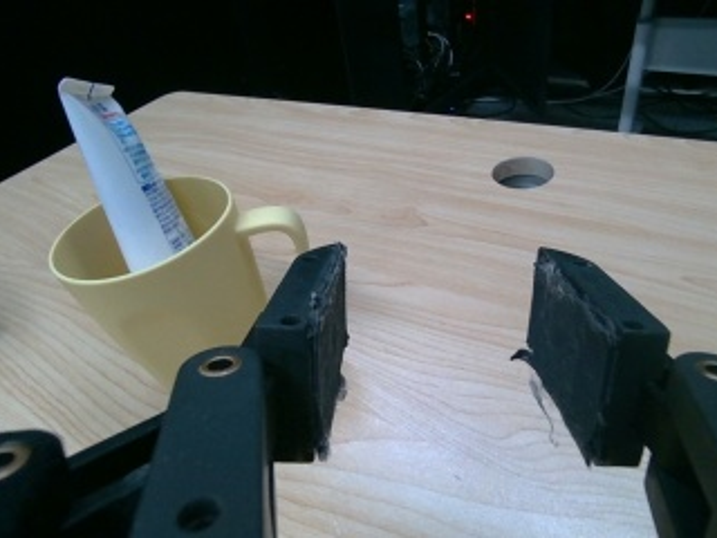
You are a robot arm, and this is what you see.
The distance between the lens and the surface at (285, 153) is 49.9 centimeters.
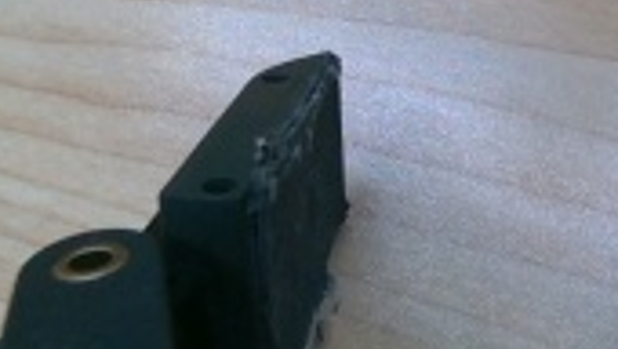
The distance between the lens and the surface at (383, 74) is 11.8 centimeters.
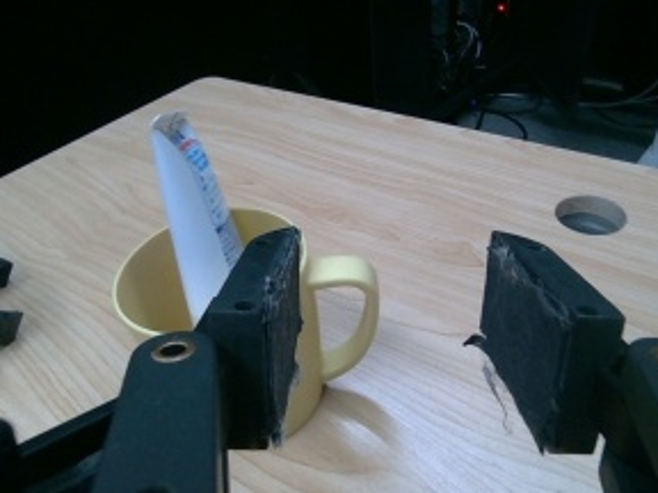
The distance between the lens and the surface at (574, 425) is 7.6 centimeters.
